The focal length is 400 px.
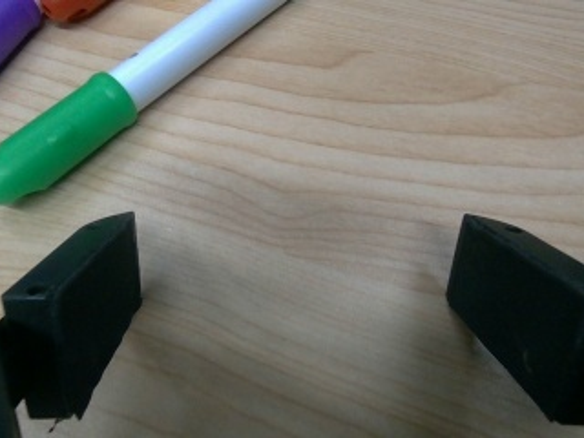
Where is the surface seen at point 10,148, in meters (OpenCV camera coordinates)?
(-0.077, -0.019, 0.101)

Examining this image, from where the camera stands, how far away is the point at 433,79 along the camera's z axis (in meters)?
0.143

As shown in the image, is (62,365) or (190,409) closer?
(62,365)

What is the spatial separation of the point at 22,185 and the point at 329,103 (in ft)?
0.317

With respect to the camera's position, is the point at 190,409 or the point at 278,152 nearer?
the point at 190,409

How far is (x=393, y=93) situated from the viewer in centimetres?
13.8

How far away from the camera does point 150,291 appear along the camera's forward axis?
0.327 ft

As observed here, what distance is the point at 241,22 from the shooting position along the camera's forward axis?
14.0 cm

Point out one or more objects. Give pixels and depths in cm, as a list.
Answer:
- green-capped marker [59, 139]: 10.5 cm

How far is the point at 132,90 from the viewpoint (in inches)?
4.61

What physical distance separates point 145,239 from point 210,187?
24 millimetres

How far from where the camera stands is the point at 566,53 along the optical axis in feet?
0.502

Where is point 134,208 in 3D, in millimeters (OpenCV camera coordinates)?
(-45, -3, 110)

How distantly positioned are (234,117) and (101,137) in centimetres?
4.2

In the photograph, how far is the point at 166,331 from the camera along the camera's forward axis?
0.096m

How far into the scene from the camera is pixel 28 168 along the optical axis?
10.2 centimetres

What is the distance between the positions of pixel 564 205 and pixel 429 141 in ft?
0.137

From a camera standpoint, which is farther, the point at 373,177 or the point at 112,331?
the point at 373,177
